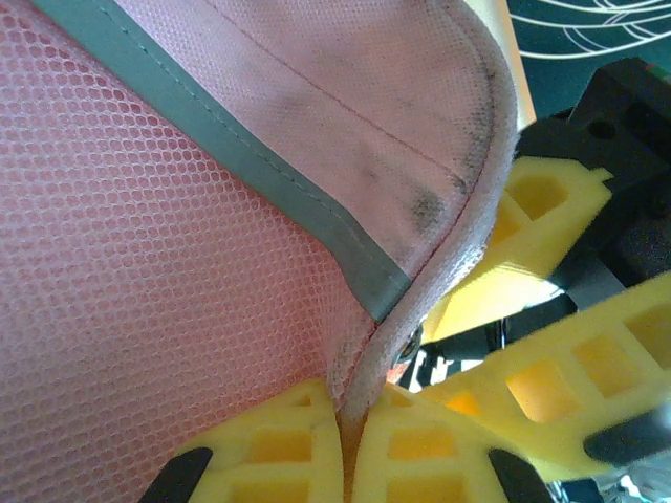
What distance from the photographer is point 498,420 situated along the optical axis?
80mm

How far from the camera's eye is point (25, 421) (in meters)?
0.079

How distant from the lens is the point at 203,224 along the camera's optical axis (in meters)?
0.105

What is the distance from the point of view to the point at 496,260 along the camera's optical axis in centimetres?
8.9

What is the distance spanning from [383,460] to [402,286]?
0.107 ft

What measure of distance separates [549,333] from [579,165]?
3.9cm

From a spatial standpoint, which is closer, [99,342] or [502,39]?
[99,342]

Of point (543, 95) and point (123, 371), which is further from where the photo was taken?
point (543, 95)

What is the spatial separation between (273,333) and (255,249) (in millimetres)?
22

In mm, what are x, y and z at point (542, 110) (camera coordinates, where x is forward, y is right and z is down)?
(564, 286, -196)

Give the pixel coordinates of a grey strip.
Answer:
(262, 179)

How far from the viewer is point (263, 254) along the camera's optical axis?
107mm

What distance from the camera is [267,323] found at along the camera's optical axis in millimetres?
105

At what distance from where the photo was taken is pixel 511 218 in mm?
92

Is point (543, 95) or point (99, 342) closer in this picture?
point (99, 342)

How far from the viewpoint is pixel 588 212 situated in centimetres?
8.8

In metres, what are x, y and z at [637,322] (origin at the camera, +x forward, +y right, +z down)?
(0.079, 0.058, 0.013)

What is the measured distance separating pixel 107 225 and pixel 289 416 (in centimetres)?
6.1
